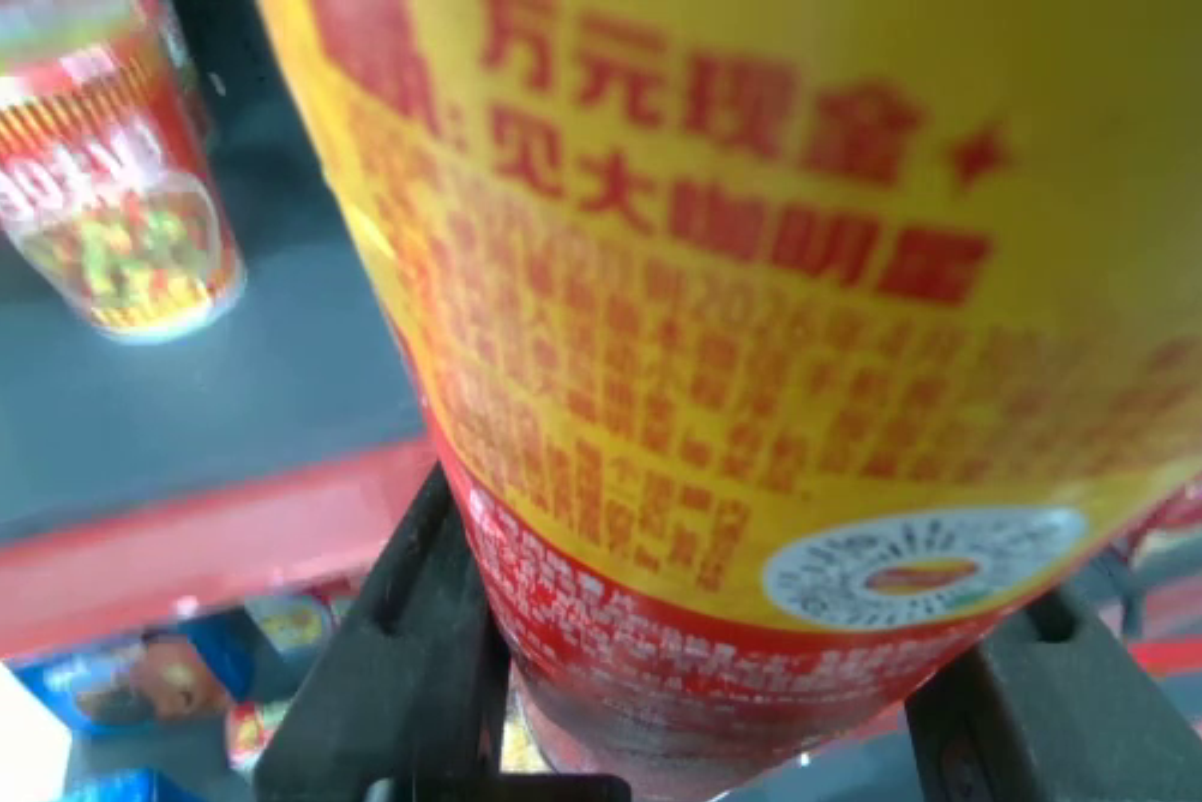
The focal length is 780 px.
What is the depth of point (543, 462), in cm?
5.2
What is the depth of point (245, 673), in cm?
61.5
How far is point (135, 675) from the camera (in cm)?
59.0
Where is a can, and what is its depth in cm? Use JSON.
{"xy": [49, 121], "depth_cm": 24.2}
